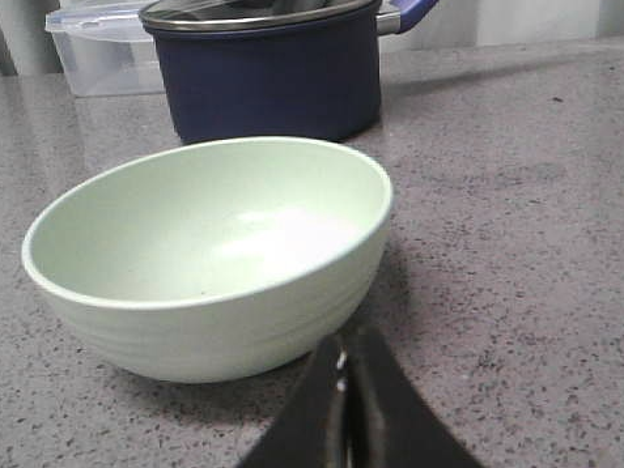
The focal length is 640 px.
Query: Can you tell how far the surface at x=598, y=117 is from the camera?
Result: 43.9 centimeters
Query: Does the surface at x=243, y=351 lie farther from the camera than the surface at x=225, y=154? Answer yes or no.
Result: no
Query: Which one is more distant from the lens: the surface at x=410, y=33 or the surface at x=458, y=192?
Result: the surface at x=410, y=33
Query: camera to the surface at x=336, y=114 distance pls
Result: 43.3 centimeters
